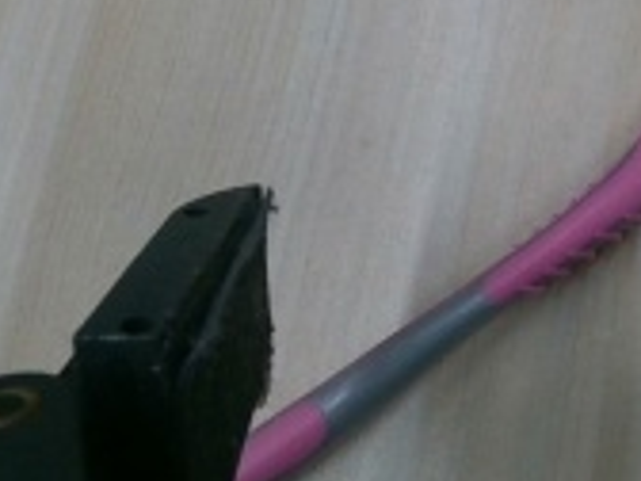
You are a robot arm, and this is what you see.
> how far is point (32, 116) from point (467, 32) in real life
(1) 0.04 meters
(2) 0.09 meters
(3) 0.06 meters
2
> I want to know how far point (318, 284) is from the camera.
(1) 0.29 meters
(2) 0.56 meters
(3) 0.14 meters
3
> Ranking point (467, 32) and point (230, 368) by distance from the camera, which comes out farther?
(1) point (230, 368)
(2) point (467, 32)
2
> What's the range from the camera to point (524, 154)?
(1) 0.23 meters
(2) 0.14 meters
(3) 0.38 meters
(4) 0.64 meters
2
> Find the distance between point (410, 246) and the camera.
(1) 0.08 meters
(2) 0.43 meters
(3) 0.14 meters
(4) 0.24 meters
3
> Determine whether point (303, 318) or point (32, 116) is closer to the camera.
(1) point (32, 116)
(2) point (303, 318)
2
